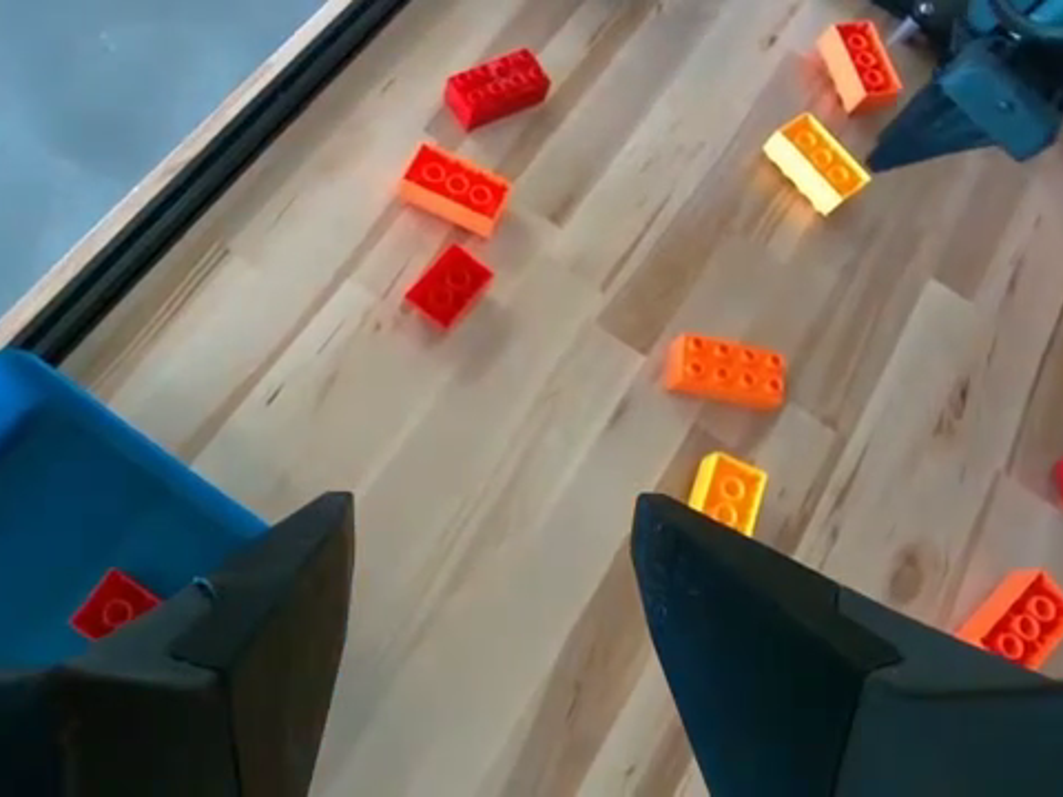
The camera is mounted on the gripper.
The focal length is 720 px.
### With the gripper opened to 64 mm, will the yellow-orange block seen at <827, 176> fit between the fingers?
yes

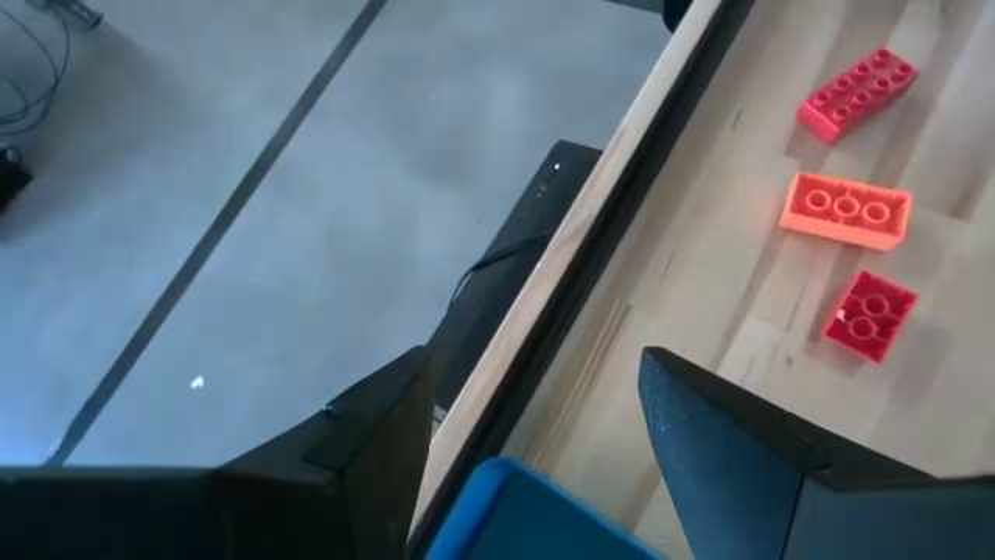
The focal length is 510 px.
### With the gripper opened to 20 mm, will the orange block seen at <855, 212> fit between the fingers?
no

